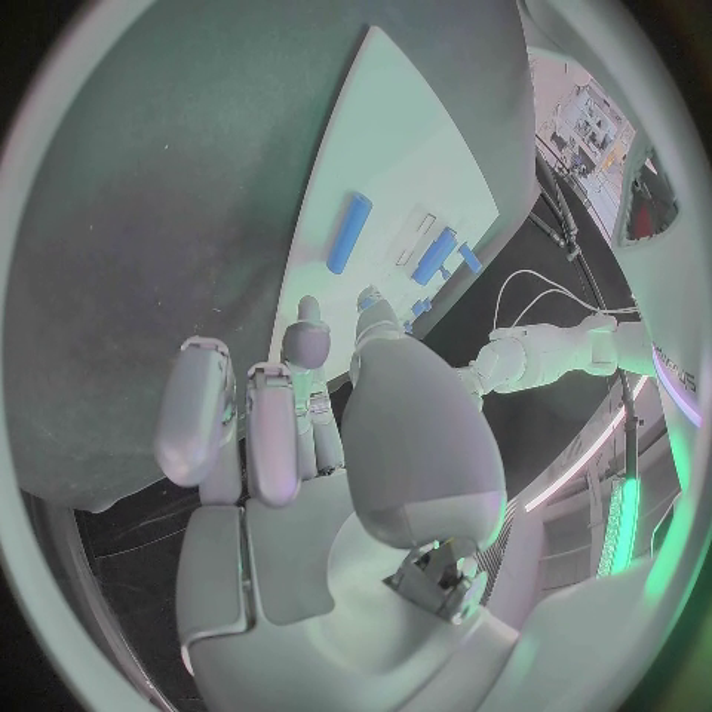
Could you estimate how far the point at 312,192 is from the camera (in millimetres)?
98

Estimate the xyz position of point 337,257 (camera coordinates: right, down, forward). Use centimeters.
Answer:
(-0.8, -5.7, 13.7)

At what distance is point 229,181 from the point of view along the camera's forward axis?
0.234 feet

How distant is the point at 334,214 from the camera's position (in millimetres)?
120

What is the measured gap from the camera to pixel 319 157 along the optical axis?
0.280ft

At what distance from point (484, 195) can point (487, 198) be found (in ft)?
0.068

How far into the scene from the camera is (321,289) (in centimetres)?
17.4

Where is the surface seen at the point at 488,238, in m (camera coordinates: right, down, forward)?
(0.320, -0.216, 0.364)

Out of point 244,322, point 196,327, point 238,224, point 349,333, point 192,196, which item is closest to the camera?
point 192,196

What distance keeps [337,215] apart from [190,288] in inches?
3.97

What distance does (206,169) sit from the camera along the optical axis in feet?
0.196

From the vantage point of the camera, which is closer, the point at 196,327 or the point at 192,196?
the point at 192,196

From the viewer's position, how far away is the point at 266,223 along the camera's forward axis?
102mm

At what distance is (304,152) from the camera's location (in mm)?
83

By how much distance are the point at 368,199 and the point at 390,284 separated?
0.437 feet

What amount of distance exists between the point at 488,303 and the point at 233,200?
0.887m

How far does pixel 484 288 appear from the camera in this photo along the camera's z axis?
68.6 centimetres

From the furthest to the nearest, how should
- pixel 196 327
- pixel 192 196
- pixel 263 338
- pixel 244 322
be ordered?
pixel 263 338
pixel 244 322
pixel 196 327
pixel 192 196

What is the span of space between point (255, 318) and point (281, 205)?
0.082 metres

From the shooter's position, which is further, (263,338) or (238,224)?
(263,338)

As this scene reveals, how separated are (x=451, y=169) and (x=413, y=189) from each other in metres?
0.053

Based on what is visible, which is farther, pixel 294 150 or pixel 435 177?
pixel 435 177

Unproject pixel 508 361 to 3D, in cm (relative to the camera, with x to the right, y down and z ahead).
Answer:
(32.3, 0.9, 33.3)
